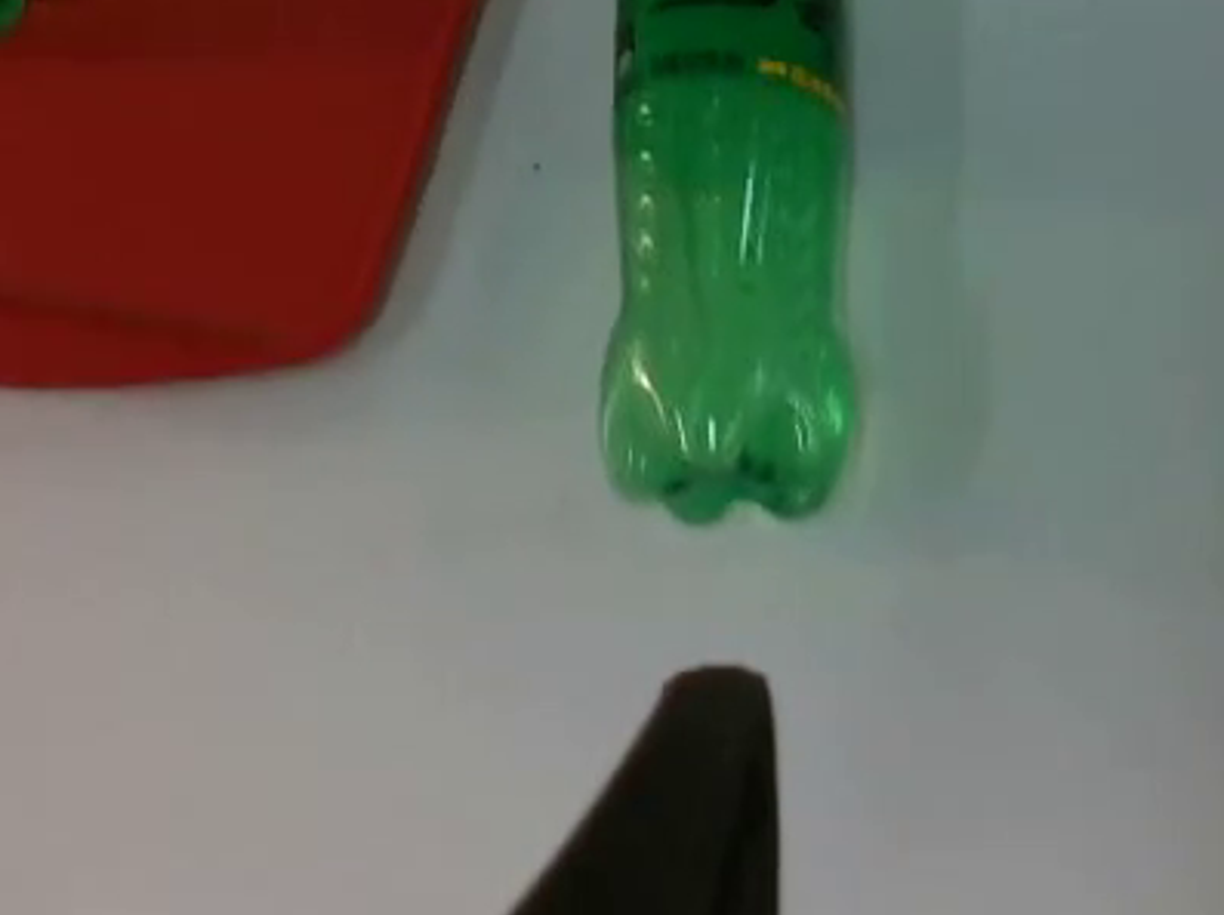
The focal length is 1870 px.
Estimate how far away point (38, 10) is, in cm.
56.7
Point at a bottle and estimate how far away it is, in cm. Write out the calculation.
Pixel: (726, 383)
Endpoints: (618, 93), (843, 93)
Size in pixels = 843 − 618 = 225 px
Real size ≈ 5.7 cm
Depth = focal length × real size / size in pixels = 1870 × 5.7 / 225 = 47.4 cm
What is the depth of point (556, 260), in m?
0.513
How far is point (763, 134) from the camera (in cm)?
45.8
